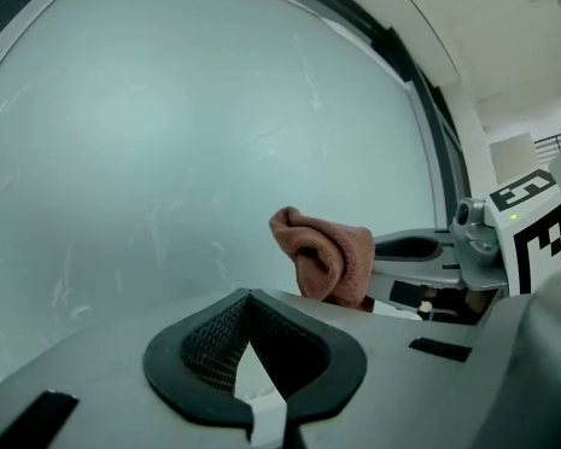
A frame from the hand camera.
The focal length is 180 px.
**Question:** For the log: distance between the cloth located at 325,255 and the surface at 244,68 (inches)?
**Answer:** About 15.6 inches.

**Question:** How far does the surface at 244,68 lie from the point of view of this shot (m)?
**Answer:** Around 0.293 metres.

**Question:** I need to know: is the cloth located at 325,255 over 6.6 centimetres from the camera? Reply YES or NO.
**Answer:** YES

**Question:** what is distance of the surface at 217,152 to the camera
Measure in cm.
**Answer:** Looks like 26.5 centimetres.

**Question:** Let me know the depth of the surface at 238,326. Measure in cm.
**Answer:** 9.6 centimetres.

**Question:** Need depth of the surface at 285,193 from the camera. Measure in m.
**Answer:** Roughly 0.332 metres from the viewpoint.

